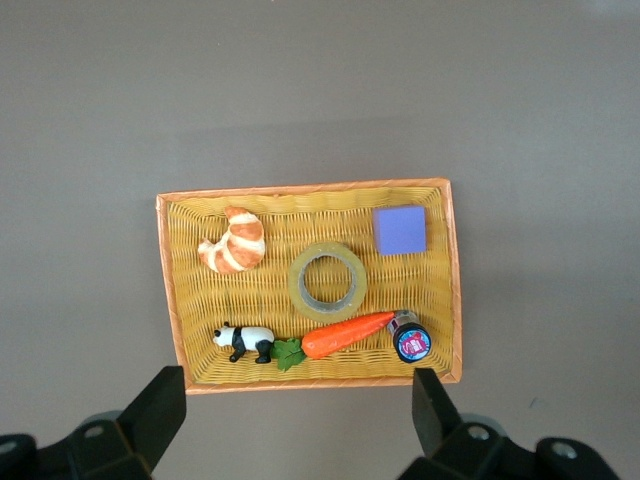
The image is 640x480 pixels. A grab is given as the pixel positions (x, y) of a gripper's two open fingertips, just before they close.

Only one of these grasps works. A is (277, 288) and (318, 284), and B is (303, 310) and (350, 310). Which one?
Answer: A

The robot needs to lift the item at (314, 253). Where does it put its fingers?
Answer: [[342, 281], [372, 281]]

